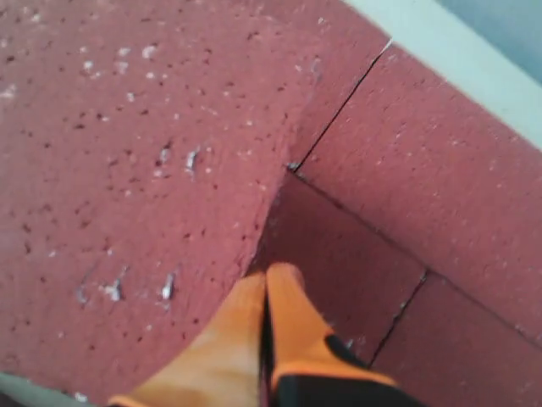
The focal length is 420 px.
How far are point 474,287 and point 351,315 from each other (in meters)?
0.08

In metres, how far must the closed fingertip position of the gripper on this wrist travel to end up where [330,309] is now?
0.15

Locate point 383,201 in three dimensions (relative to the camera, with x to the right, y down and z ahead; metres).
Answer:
(0.073, 0.010, 0.272)

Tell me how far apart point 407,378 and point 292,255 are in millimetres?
107

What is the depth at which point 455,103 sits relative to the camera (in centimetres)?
28.0

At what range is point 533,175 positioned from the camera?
0.927 ft

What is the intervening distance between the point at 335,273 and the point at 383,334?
0.05 metres

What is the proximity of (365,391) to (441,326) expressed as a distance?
0.775 feet

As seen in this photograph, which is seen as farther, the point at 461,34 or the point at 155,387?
the point at 461,34

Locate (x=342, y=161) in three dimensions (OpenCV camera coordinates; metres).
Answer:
(0.047, -0.016, 0.270)

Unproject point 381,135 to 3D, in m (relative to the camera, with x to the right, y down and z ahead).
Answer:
(0.073, -0.033, 0.274)

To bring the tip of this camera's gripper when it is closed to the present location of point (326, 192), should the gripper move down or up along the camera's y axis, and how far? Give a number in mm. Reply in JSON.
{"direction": "up", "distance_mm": 28}

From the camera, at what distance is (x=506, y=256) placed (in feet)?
0.91

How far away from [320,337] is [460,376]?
0.785 ft

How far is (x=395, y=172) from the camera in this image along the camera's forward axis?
0.897 feet

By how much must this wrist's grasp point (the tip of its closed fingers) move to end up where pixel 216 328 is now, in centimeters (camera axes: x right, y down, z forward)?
(-1.0, -0.4, -3.8)

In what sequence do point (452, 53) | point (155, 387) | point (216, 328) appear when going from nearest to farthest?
point (155, 387), point (216, 328), point (452, 53)

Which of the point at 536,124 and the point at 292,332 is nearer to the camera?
the point at 292,332

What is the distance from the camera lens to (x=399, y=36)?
0.29 meters

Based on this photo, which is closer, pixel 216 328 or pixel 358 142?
pixel 216 328

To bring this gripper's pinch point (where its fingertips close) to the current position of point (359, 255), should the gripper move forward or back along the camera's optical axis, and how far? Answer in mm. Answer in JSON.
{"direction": "forward", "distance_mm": 147}

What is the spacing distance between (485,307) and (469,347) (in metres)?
0.03

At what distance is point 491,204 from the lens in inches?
10.98

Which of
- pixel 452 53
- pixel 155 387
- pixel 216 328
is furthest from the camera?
pixel 452 53

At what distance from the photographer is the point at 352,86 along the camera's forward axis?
0.896 feet

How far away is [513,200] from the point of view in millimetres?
280

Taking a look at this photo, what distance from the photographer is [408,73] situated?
0.28 m
